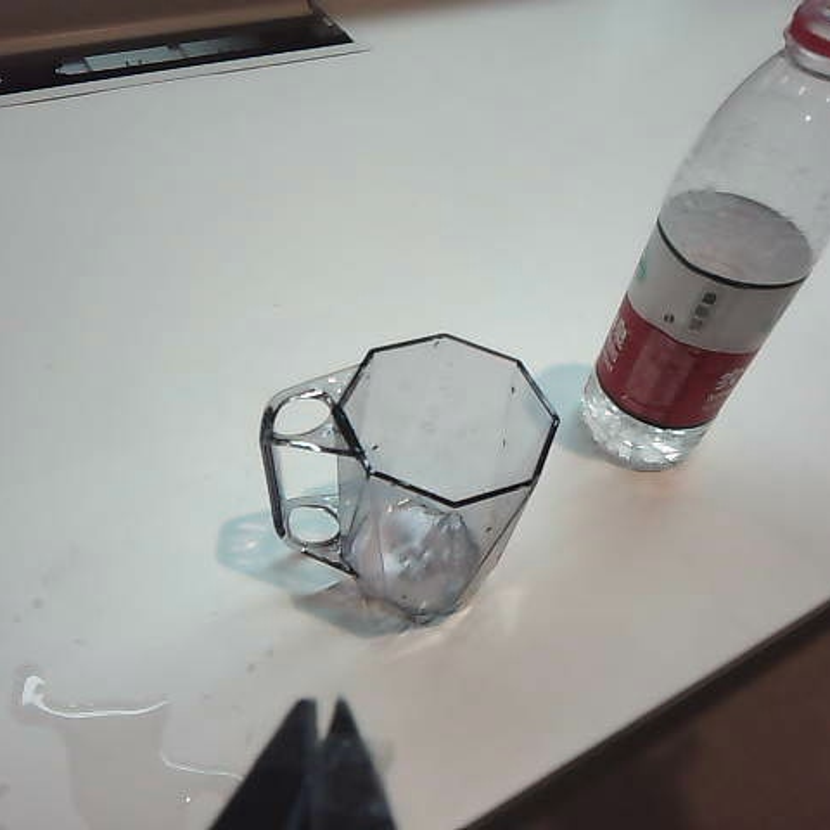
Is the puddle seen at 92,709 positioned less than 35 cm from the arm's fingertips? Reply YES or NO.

YES

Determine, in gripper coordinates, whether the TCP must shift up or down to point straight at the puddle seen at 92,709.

down

